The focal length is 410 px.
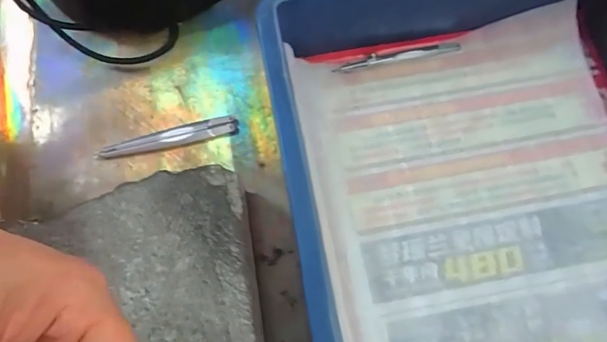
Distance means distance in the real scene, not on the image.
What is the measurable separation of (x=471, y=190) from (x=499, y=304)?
0.266 feet

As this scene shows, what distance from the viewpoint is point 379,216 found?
0.302 meters

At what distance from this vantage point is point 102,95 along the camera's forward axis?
0.342 meters

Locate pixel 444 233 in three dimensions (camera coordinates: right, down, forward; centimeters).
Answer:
(10.2, 4.5, 29.8)

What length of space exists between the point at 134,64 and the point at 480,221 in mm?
299

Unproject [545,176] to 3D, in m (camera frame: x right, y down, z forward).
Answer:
(0.183, 0.004, 0.311)

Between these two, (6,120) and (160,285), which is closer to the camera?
(160,285)

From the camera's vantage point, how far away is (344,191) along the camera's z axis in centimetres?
30.4

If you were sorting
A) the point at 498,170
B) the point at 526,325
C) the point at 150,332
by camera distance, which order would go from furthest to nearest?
the point at 498,170 > the point at 526,325 > the point at 150,332

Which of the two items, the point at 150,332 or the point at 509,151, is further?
the point at 509,151

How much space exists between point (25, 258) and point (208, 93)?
202mm

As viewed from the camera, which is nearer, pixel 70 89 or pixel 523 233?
pixel 523 233

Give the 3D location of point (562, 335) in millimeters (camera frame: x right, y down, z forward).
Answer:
(173, 110, 276)

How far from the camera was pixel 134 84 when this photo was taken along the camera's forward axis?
340mm

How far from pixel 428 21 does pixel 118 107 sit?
0.260 metres

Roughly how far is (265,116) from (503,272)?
8.26 inches

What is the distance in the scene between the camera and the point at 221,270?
0.240 meters

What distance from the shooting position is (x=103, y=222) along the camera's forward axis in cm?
24.9

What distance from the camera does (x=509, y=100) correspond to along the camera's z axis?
0.331 meters

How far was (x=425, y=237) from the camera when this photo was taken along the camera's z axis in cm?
29.7

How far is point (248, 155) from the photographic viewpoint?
32.2cm

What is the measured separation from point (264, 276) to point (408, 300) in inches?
4.01

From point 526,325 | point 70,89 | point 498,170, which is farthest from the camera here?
point 70,89
